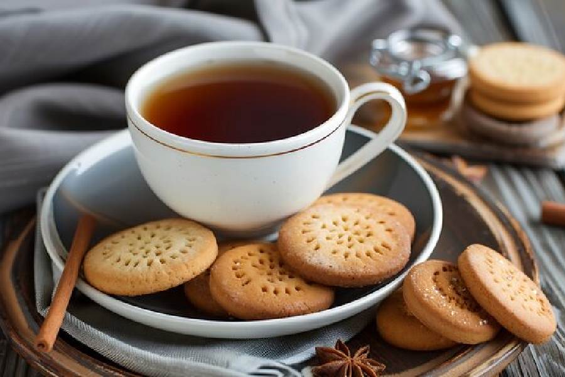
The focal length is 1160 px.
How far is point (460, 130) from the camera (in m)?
0.68
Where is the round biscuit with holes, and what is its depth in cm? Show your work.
Location: (150, 257)
Endpoints: (84, 273), (215, 241)
Size in pixels = √((215 − 84)² + (273 − 241)²) = 135 px
Real size ≈ 5.6 cm
Distance = focal length × real size ÷ size in pixels = 1160 × 5.6 ÷ 135 = 48.1 cm
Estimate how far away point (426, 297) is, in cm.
46.6
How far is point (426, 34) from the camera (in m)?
0.72
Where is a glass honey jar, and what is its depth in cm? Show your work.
Location: (421, 70)
Endpoints: (407, 29), (439, 122)
Size in pixels = √((439 − 407)² + (122 − 29)²) = 98 px
Real size ≈ 5.8 cm
Distance = focal length × real size ÷ size in pixels = 1160 × 5.8 ÷ 98 = 68.7 cm
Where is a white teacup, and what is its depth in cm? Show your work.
Location: (252, 166)
Endpoints: (137, 154), (400, 132)
Size in pixels = √((400 − 137)² + (154 − 132)²) = 264 px
Real size ≈ 11.4 cm
Distance = focal length × real size ÷ size in pixels = 1160 × 11.4 ÷ 264 = 50.1 cm
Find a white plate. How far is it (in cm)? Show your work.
Location: (134, 205)
Endpoints: (40, 224), (435, 237)
Size in pixels = √((435 − 40)² + (237 − 224)²) = 395 px
Real size ≈ 18.7 cm
Distance = focal length × real size ÷ size in pixels = 1160 × 18.7 ÷ 395 = 54.9 cm
